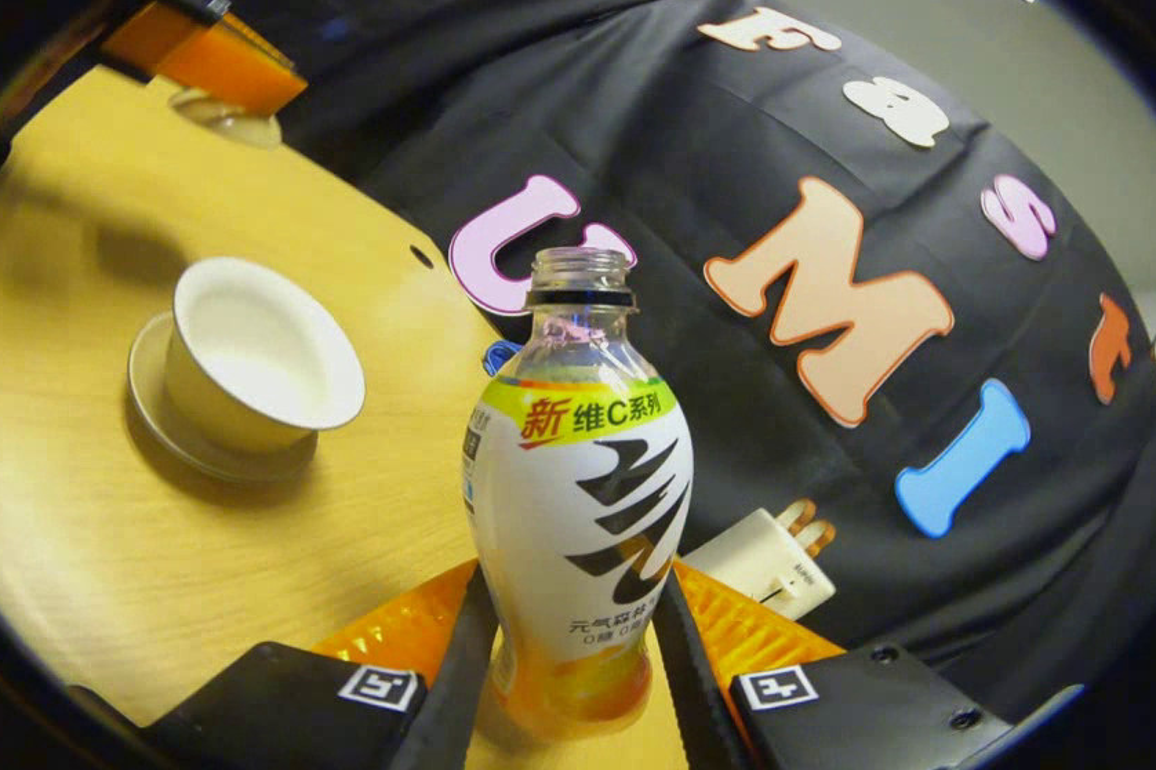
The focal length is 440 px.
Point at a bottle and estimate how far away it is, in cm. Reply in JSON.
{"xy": [580, 446], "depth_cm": 8.4}
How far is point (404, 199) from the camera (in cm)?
79.7
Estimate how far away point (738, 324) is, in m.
0.703
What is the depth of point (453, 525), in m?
0.285
